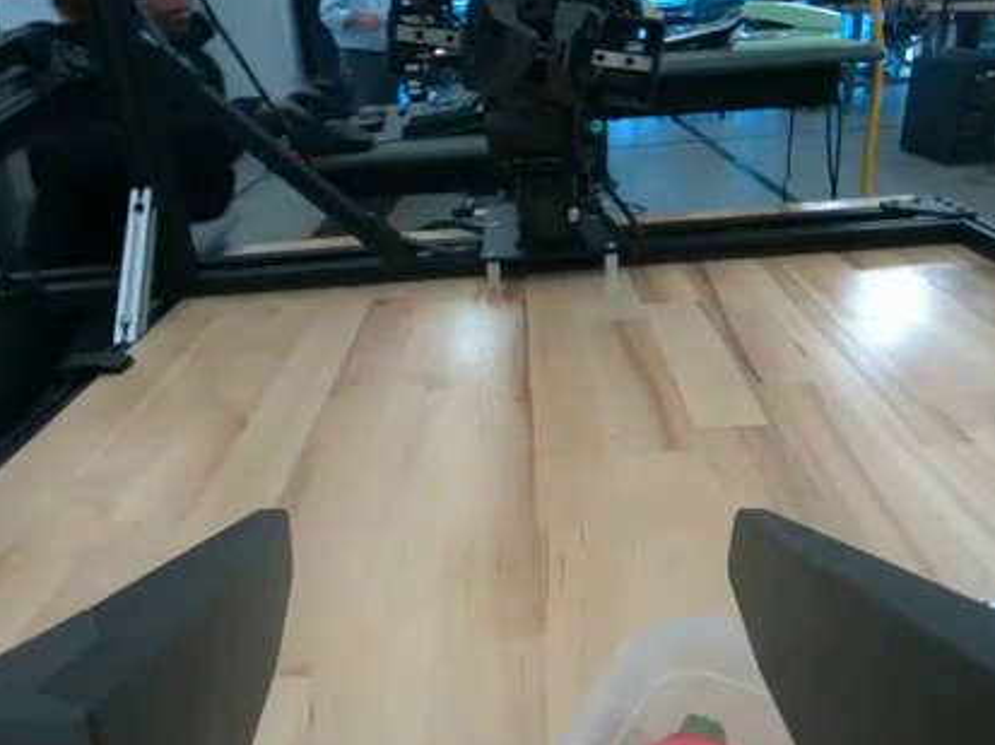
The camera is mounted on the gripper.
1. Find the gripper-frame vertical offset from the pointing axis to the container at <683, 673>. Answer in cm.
down by 10.1
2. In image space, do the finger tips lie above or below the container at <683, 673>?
above
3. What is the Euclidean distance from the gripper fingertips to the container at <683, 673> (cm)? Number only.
14.8
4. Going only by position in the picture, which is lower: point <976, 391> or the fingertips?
the fingertips
